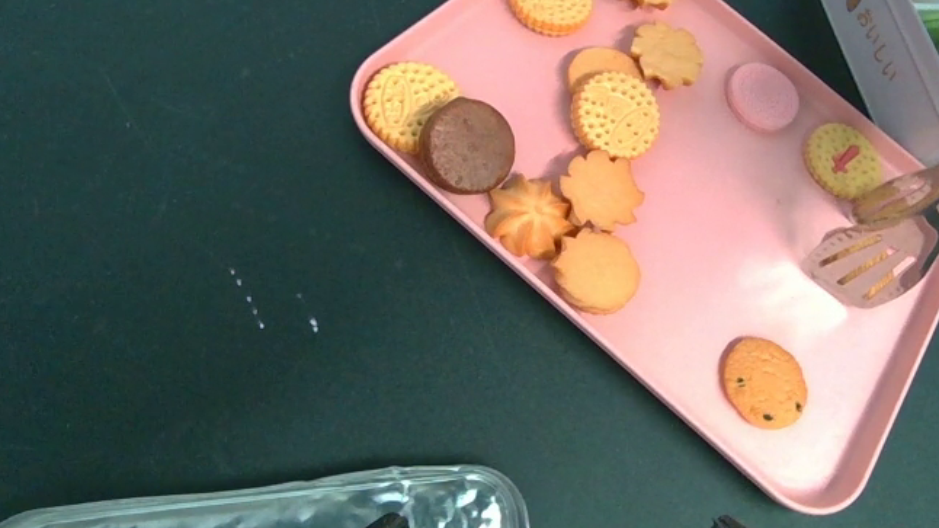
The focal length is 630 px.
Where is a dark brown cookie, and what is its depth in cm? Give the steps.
Pixel: (467, 146)
Endpoints: (466, 98), (466, 194)
Size in pixels = 194 - 98 = 96 px
Real size ~ 4.4 cm
Depth = focal length * real size / size in pixels = 630 * 4.4 / 96 = 28.9 cm
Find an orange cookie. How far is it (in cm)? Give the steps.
Pixel: (599, 189)
Endpoints: (588, 155), (614, 228)
Size in pixels = sqrt((614 - 588)**2 + (228 - 155)**2) = 77 px
Real size ~ 3.9 cm
Depth = focal length * real size / size in pixels = 630 * 3.9 / 77 = 31.9 cm
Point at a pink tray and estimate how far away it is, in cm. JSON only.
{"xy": [737, 213], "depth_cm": 33.8}
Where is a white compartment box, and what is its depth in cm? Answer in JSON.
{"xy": [938, 95], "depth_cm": 35.5}
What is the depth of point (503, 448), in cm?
26.2
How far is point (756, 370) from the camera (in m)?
0.30
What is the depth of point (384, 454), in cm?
25.0
